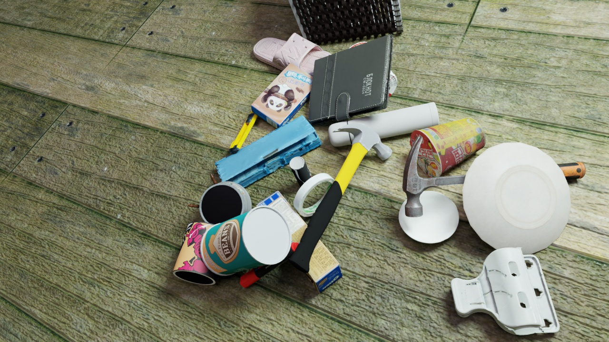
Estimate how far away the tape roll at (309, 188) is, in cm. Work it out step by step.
Edges: (325, 173), (299, 215)
Actual span parallel to the image plane ~ 9.5 cm
Apparent span = sqrt((325 - 299)**2 + (215 - 173)**2) = 49 px
Focal length ~ 440 px
Distance from the camera = focal length * actual span / apparent span = 440 * 9.5 / 49 = 85.3 cm
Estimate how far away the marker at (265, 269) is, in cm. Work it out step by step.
Edges: (240, 284), (298, 244)
Actual span parallel to the image plane ~ 12.8 cm
Apparent span = sqrt((298 - 240)**2 + (284 - 244)**2) = 70 px
Distance from the camera = focal length * actual span / apparent span = 440 * 12.8 / 70 = 80.5 cm
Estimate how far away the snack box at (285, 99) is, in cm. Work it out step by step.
Edges: (305, 73), (263, 119)
Actual span parallel to the image plane ~ 14.8 cm
Apparent span = sqrt((305 - 263)**2 + (119 - 73)**2) = 62 px
Distance from the camera = focal length * actual span / apparent span = 440 * 14.8 / 62 = 105.0 cm
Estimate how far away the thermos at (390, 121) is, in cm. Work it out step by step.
Edges: (328, 137), (438, 113)
Actual span parallel to the image plane ~ 23.5 cm
Apparent span = sqrt((438 - 328)**2 + (137 - 113)**2) = 113 px
Distance from the camera = focal length * actual span / apparent span = 440 * 23.5 / 113 = 91.5 cm
